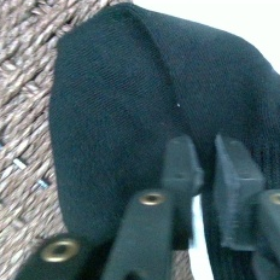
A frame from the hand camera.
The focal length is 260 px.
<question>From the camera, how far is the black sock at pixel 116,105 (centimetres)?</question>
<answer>~9.6 centimetres</answer>
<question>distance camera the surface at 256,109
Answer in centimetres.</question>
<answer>~9.2 centimetres</answer>
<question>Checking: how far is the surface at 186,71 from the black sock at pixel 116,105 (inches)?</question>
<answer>~1.1 inches</answer>
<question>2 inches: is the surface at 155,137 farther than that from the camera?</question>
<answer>yep</answer>
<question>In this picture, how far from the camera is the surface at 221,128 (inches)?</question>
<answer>~3.7 inches</answer>
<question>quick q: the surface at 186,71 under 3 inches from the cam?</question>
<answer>nope</answer>
